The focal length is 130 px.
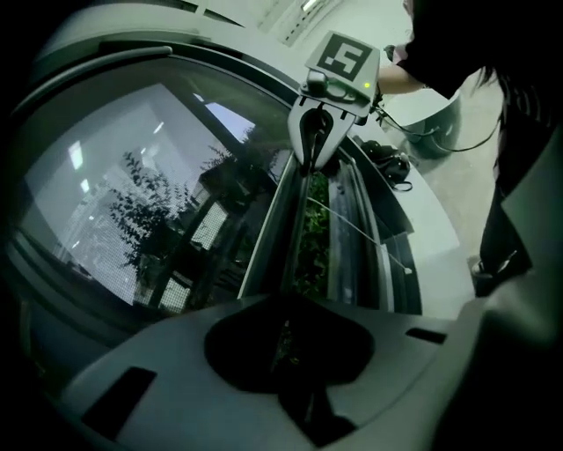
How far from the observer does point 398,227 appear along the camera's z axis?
0.638 m

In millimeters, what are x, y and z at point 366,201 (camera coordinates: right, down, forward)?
(196, -58, 281)

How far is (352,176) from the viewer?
1.144 ft

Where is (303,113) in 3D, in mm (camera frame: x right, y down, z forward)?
(30, -167, 160)

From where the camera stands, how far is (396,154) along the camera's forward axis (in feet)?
2.437

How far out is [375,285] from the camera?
0.176m

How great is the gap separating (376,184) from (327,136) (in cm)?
48.8

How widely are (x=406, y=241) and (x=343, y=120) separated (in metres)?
0.834

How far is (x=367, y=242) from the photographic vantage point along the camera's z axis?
8.44 inches

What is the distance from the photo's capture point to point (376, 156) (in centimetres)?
80.7

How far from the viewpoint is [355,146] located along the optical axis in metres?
0.409

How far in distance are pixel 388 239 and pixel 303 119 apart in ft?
2.858

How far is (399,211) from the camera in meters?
0.566

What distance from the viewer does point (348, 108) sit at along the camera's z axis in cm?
13.6

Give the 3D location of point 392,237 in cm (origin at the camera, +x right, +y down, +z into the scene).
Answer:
(68.7, 7.2, 69.4)
